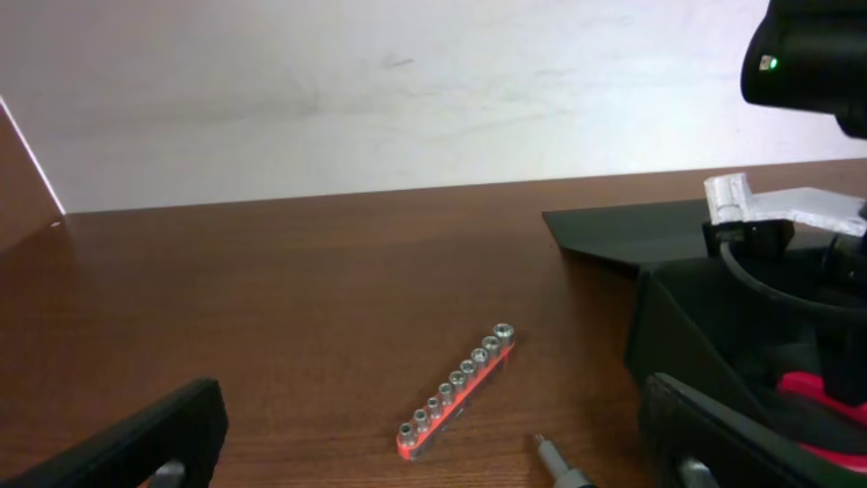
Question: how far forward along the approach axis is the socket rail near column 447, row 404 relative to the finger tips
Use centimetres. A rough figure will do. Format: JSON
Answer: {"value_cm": 14}

